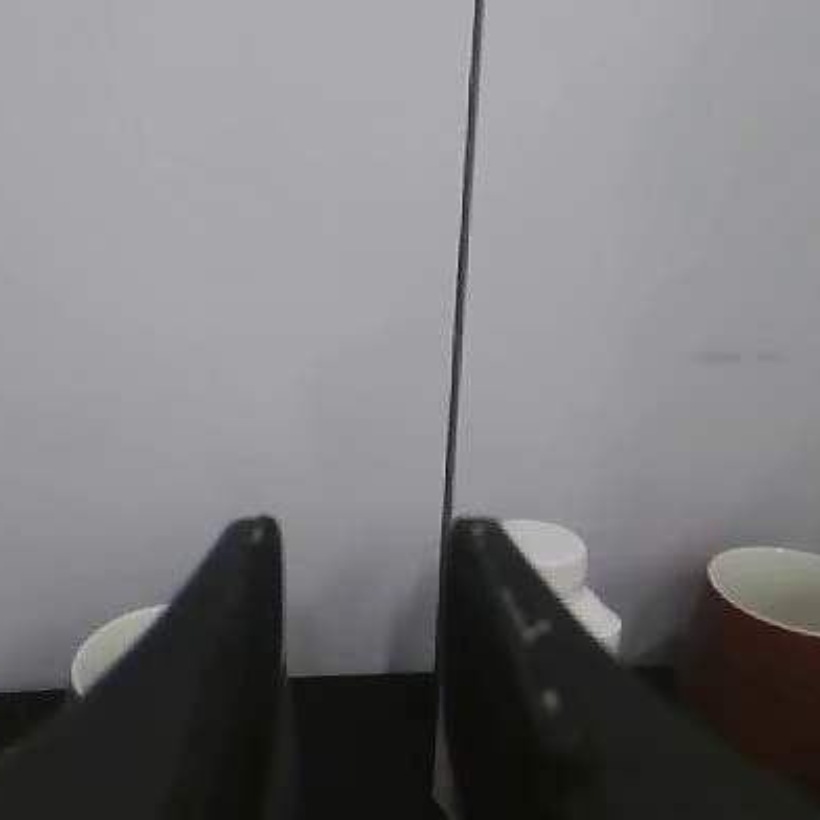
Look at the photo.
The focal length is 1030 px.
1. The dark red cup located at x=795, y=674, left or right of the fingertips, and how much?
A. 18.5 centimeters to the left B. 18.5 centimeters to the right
B.
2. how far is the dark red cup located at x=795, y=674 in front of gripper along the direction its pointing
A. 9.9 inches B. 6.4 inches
A.
